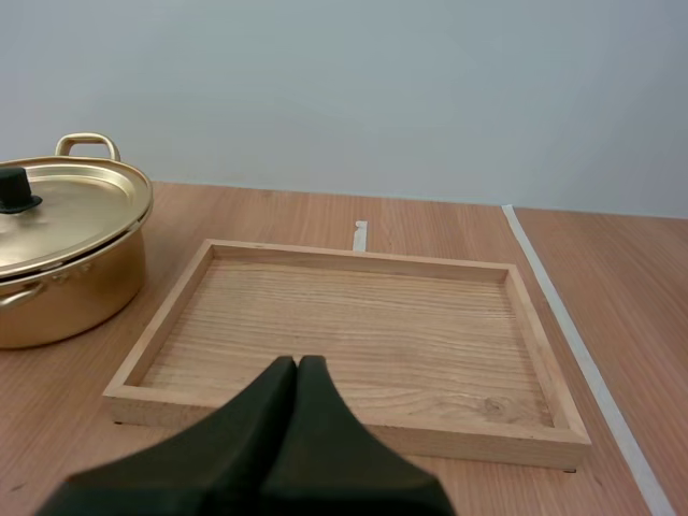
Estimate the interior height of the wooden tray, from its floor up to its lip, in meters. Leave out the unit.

0.016

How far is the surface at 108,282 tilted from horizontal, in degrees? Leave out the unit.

76

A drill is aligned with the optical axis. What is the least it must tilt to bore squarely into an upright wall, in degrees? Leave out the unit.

35

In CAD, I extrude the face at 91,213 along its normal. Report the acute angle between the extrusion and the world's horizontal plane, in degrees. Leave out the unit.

80

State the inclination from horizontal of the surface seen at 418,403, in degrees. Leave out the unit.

1

